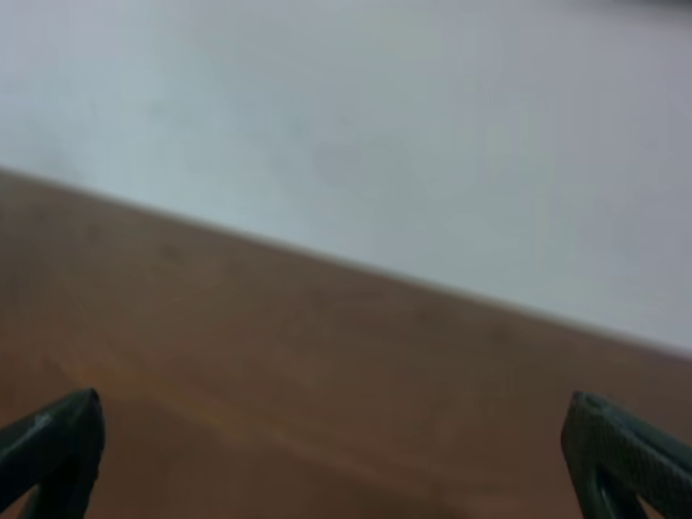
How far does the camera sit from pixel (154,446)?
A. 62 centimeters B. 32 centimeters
B

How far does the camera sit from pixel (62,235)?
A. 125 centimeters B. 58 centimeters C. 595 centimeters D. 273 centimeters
B

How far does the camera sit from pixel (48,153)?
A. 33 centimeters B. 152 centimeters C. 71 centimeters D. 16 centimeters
C

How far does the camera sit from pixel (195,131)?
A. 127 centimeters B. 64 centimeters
B

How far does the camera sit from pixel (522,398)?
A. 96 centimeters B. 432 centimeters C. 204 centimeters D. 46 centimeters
D

